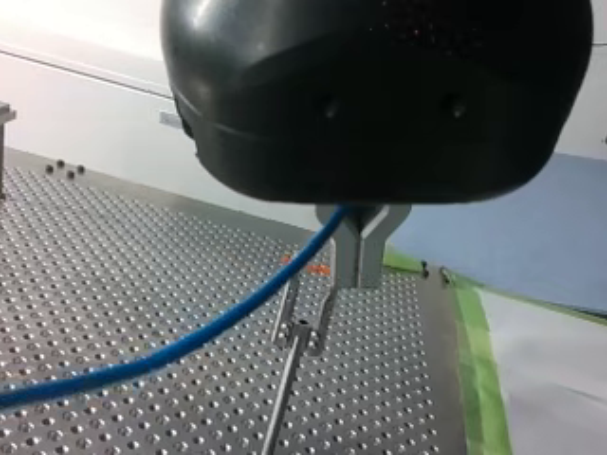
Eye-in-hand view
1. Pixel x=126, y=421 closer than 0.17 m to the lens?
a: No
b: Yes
a
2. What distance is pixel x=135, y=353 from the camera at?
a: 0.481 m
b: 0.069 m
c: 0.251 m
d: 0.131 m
a
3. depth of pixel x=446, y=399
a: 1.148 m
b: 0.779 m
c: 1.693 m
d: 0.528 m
d
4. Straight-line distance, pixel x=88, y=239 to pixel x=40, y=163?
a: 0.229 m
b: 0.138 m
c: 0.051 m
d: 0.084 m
a
